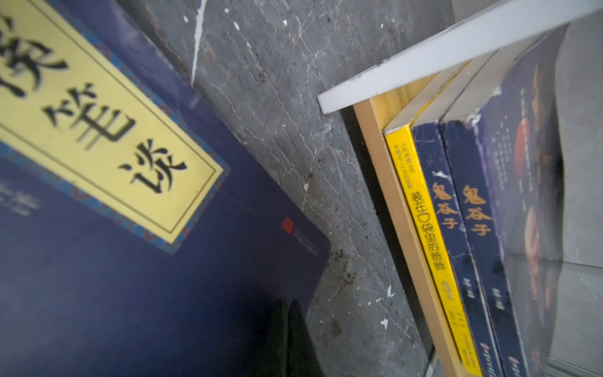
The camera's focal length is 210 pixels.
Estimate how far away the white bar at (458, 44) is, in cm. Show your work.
True size ≈ 1.4 cm
Endpoints: (451, 26), (464, 61)
Apparent size = √((464 - 451)² + (61 - 26)²) = 37 px
Distance = focal length × true size / apparent size = 210 × 1.4 / 37 = 7.9 cm
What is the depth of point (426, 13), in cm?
24.4
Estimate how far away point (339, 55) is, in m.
0.151
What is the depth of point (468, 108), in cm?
9.3
